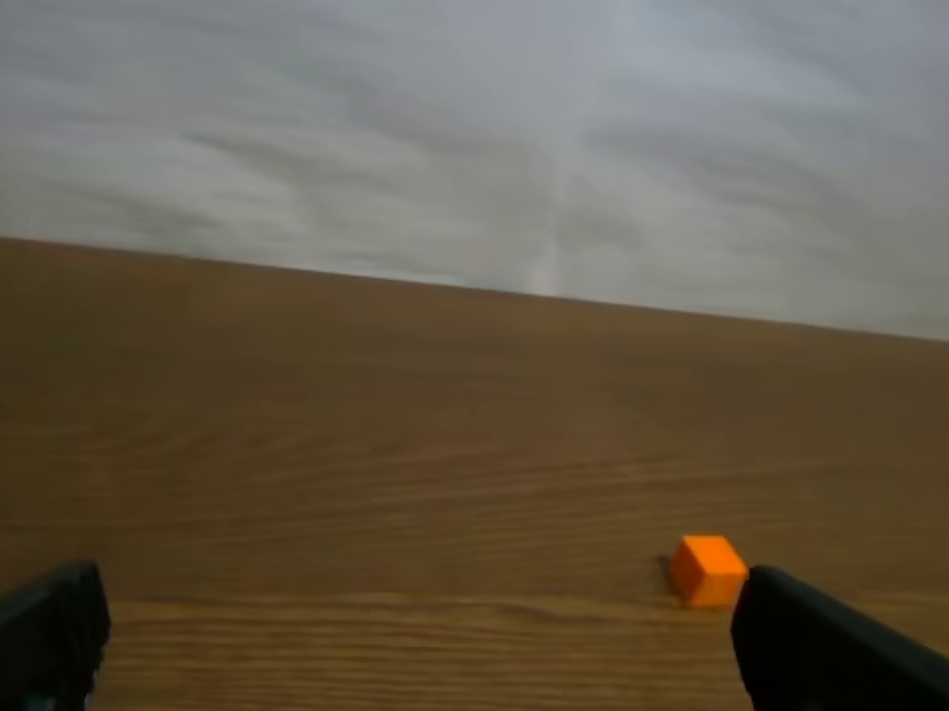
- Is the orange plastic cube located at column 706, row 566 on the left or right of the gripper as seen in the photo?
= right
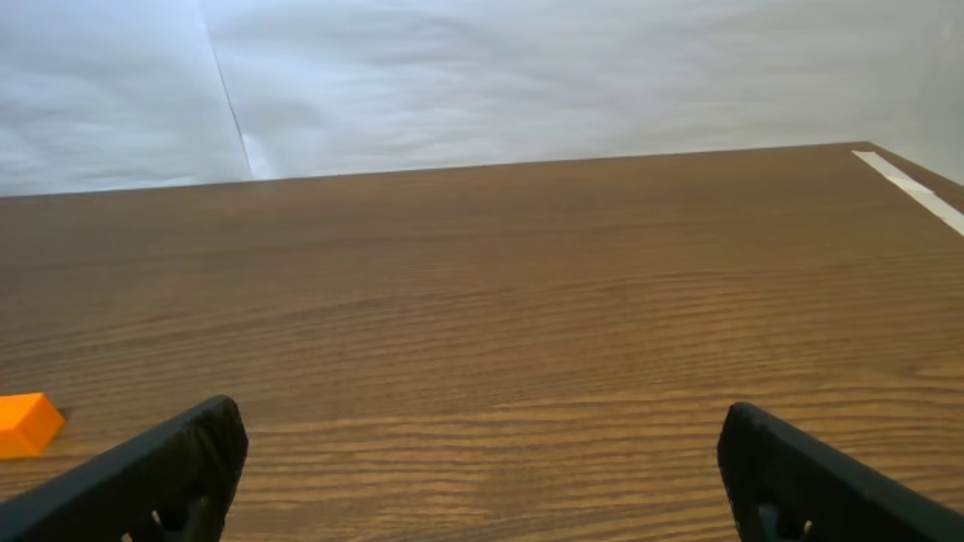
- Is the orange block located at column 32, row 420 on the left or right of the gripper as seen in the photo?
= left
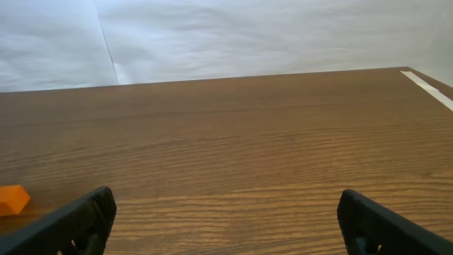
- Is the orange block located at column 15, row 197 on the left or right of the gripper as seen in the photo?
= left
